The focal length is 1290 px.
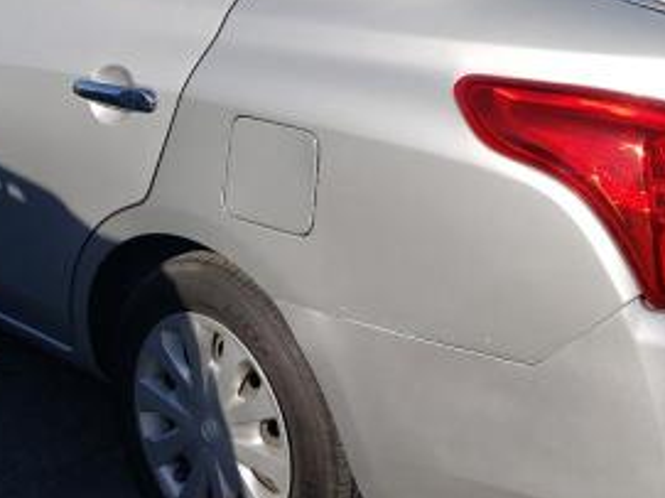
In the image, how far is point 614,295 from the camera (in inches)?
74.3

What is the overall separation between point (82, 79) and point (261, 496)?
927mm

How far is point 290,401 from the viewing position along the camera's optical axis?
237cm

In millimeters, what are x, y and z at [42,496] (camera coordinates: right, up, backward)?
(-684, -585, -3093)

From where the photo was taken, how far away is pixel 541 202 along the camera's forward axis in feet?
6.32

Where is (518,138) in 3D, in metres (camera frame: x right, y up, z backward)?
(0.28, 0.17, -1.97)

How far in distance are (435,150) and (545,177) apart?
198 millimetres

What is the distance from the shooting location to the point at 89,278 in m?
2.80

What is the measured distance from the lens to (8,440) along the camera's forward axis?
3.37m

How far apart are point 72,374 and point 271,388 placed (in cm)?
152

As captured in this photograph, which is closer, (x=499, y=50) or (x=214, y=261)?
(x=499, y=50)

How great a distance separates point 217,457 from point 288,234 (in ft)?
1.98

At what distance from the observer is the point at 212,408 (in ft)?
8.55

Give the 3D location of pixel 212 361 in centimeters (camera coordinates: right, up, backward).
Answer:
(-24, -22, -257)

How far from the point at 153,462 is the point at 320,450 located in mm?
574

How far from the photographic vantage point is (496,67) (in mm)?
2011

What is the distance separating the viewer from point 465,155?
2.00m

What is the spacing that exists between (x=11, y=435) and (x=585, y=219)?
6.55ft

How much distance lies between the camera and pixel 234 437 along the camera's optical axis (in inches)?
101
